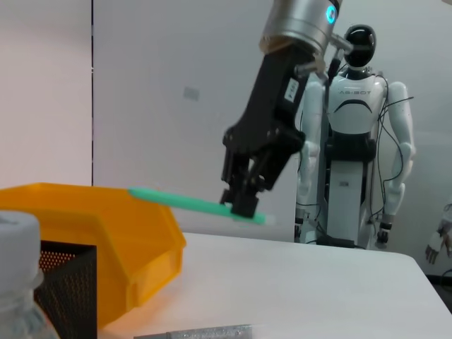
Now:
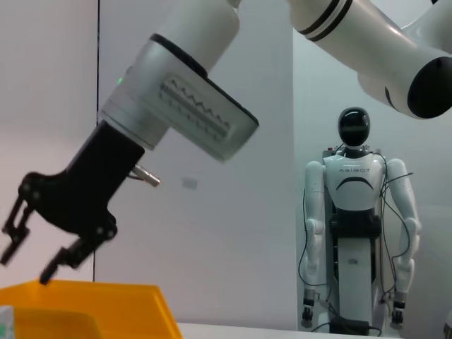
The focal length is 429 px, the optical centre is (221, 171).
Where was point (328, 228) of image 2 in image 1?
[323, 151]
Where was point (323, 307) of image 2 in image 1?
[312, 226]
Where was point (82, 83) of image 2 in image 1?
out of view
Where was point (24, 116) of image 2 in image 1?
[14, 9]
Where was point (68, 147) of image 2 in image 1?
[62, 48]
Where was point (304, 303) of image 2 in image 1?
[295, 221]
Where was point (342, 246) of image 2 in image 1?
[335, 169]
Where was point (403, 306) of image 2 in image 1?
[390, 228]
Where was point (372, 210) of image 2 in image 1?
[368, 133]
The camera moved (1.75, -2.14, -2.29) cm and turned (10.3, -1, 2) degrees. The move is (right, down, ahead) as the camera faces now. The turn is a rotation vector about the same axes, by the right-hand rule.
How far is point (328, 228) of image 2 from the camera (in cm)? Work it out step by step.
Match in image 1: (323, 151)
Lens distortion: small
With the camera's turn undone = (323, 151) rotated by (-10.3, 1, -2) degrees = (332, 225)
Disparity in x = 332 − 328 = 4 px, too small to triangulate
Depth by eye ≈ 237.7 cm
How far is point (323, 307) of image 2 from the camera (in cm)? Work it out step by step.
Match in image 1: (312, 226)
Lens distortion: small
With the camera's turn undone = (312, 226) rotated by (-10.3, 1, -2) degrees = (327, 304)
Disparity in x = 327 − 323 = 4 px, too small to triangulate
Depth by eye ≈ 238.7 cm
